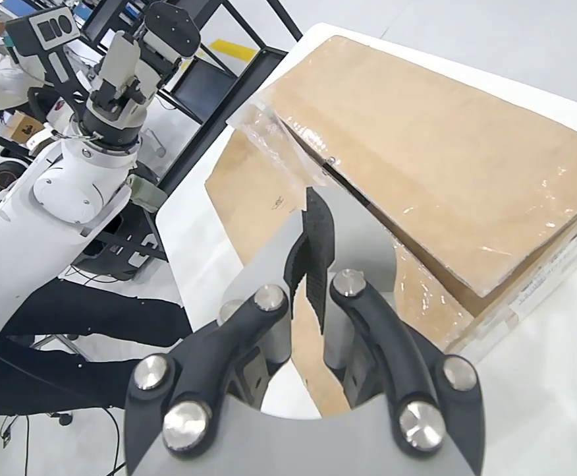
What's the z-distance of the surface at x=537, y=304 from the camera? (in mm)
Answer: 274 millimeters
What's the distance from my viewpoint to the surface at x=76, y=189? (in mm)
Answer: 398 millimeters
quick check: the surface at x=35, y=277 or the surface at x=481, y=10 closer to cam?
Answer: The surface at x=35, y=277
